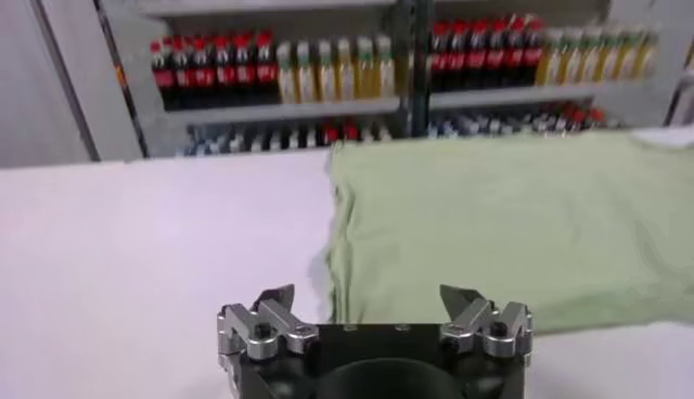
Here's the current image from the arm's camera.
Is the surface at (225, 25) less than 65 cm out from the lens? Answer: Nope
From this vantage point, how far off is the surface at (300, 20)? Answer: Roughly 115.7 cm
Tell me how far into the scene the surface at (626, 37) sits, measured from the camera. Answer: Roughly 115.4 cm
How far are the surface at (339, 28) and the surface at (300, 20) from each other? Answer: Roughly 13.0 cm
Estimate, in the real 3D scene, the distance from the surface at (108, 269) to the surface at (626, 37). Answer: Roughly 152.3 cm
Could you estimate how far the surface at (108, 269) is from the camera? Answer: Roughly 33.2 cm
